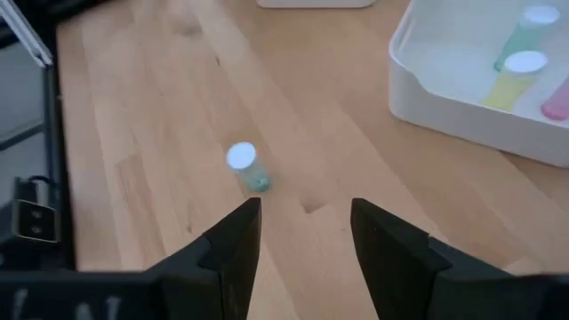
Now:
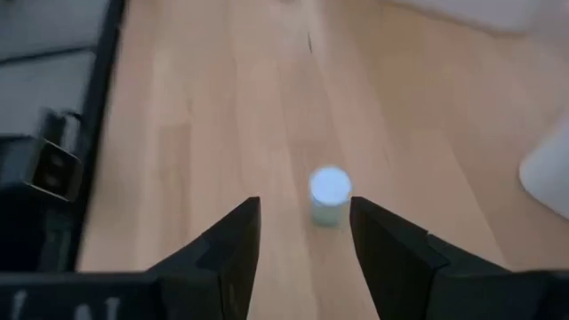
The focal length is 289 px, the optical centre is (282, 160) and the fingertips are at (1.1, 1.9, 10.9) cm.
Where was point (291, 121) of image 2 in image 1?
[216, 123]
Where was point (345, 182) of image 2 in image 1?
[251, 148]
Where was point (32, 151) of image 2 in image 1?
[14, 211]
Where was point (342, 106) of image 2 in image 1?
[252, 98]
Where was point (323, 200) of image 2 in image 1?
[239, 167]
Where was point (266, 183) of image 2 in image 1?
[210, 178]
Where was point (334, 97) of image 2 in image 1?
[244, 93]
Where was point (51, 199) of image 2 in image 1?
[41, 245]
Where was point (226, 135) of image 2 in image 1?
[169, 152]
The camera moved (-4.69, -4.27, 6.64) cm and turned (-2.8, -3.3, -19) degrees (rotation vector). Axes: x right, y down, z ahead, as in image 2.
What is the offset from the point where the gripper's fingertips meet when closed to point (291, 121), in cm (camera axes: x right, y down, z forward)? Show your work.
In image 1: (216, 123)
Lens distortion: small
Corrected for the turn = (216, 123) rotated by (2.8, 3.3, 19) degrees = (250, 92)
Disparity in x = 250 - 291 = -41 px
Pixels from centre = 250 - 282 = -32 px
Depth = (focal length * move right - pixels from centre * move ahead) / disparity = (289 * (-4.69) - (-32) * 6.64) / (-41) = (-1355.41 - (-212.48)) / (-41) = -1142.93 / (-41) = 27.9 cm
Right of the camera = (x - centre x) * depth / focal length = (291 - 282) * 27.9 / 289 = 0.9 cm
Down from the camera = (y - centre y) * depth / focal length = (121 - 160) * 27.9 / 289 = -3.8 cm
From the fingertips = (right, down, depth) - fingertips = (0.9, -3.8, 27.9) - (1.1, 1.9, 10.9) = (-0.2, -5.7, 17.0) cm
Would closing now pinch that exact spot? no
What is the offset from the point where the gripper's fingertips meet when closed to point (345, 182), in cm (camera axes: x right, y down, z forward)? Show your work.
In image 1: (251, 148)
Lens distortion: small
Corrected for the turn = (251, 148) rotated by (2.8, 3.3, 19) degrees = (275, 127)
Disparity in x = 275 - 345 = -70 px
Pixels from centre = 275 - 282 = -7 px
Depth = (focal length * move right - pixels from centre * move ahead) / disparity = (289 * (-4.69) - (-7) * 6.64) / (-70) = (-1355.41 - (-46.48)) / (-70) = -1308.93 / (-70) = 18.7 cm
Right of the camera = (x - centre x) * depth / focal length = (345 - 282) * 18.7 / 289 = 4.1 cm
Down from the camera = (y - centre y) * depth / focal length = (182 - 160) * 18.7 / 289 = 1.4 cm
From the fingertips = (right, down, depth) - fingertips = (4.1, 1.4, 18.7) - (1.1, 1.9, 10.9) = (3.0, -0.5, 7.8) cm
Would closing now pinch that exact spot? no
